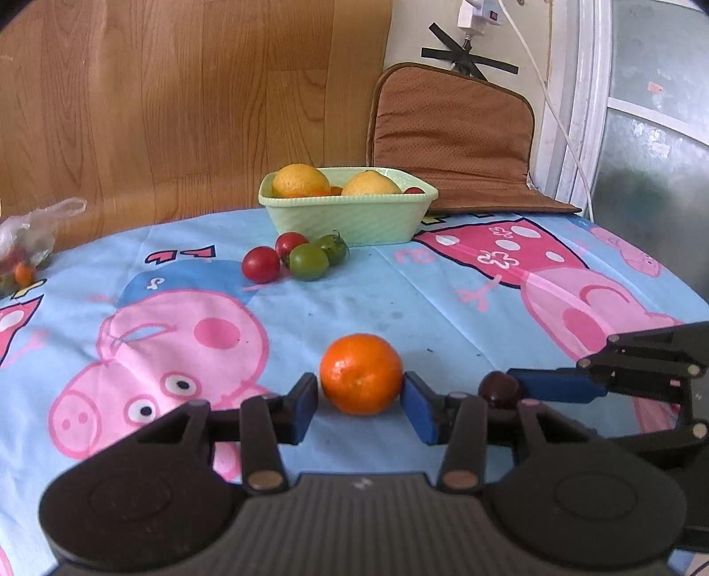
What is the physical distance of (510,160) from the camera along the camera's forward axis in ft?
1.907

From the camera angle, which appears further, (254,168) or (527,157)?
(527,157)

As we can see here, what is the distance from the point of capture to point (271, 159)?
1.473 feet

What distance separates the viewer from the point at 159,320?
0.205m

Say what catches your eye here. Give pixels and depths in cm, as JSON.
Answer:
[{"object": "brown cushion", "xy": [452, 142], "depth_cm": 51.6}, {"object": "orange mandarin", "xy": [361, 375], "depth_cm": 13.8}, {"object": "pale green bowl", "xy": [350, 202], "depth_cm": 27.1}]

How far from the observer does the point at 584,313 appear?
0.235 meters

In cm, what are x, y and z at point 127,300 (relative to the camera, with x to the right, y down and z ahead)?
(-19.3, -0.4, 22.1)

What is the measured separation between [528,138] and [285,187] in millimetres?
549

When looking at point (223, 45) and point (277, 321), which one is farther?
point (223, 45)

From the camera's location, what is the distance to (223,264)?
0.276 m

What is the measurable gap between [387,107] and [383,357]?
0.451 m

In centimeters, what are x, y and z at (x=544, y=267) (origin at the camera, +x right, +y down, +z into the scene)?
(18.3, -3.8, 29.8)

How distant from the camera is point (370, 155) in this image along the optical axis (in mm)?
491

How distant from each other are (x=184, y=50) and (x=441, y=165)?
45.4cm

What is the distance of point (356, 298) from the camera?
24.0cm

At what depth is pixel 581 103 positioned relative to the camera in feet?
1.608

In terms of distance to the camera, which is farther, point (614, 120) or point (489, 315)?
point (614, 120)

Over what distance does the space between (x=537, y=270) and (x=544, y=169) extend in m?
0.490
